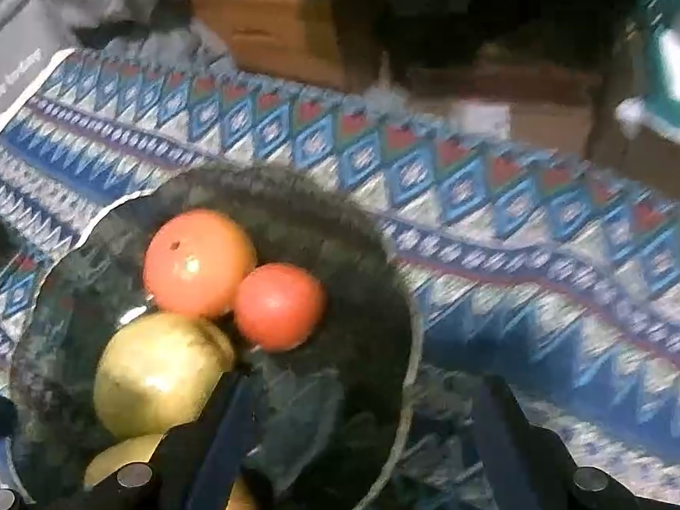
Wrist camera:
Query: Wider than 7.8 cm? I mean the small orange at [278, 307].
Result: No.
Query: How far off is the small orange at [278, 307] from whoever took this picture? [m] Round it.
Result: About 0.24 m.
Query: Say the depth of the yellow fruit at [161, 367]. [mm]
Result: About 210 mm.
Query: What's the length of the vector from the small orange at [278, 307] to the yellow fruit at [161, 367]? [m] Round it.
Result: About 0.07 m.
